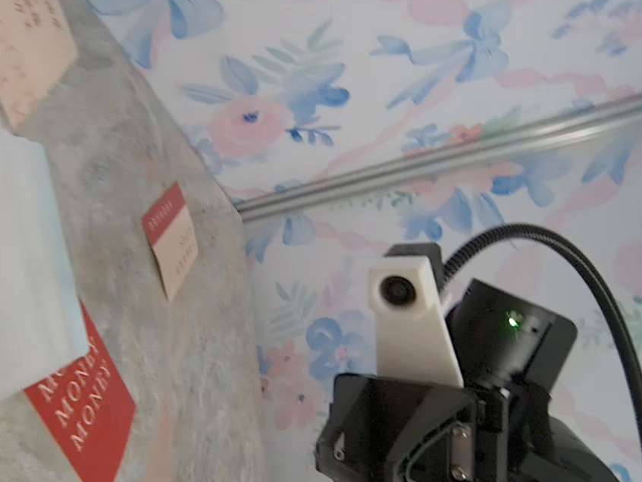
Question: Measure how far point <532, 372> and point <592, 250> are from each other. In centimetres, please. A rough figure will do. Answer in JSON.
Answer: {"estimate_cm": 56}

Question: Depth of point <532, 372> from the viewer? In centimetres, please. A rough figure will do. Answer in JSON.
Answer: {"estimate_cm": 40}

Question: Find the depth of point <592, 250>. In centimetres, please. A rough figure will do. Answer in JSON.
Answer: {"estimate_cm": 90}

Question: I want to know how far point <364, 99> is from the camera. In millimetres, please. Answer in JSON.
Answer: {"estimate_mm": 786}

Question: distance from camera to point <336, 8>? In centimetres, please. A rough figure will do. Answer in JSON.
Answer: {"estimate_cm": 62}

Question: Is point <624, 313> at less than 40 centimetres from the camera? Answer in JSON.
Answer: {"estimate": false}

